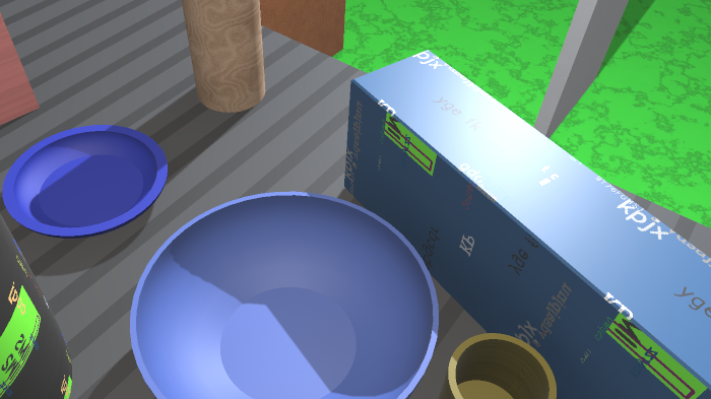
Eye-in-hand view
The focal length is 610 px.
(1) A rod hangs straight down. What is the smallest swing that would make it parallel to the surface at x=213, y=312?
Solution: approximately 64 degrees
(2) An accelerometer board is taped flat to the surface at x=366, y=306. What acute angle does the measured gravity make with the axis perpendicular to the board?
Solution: approximately 28 degrees
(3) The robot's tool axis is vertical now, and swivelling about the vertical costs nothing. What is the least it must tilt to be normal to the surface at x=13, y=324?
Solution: approximately 89 degrees
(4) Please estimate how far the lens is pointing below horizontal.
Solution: approximately 46 degrees
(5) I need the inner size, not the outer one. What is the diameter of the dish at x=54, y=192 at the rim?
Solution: approximately 6.2cm
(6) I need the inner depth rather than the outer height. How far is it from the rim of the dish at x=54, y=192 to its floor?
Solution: approximately 0.8cm
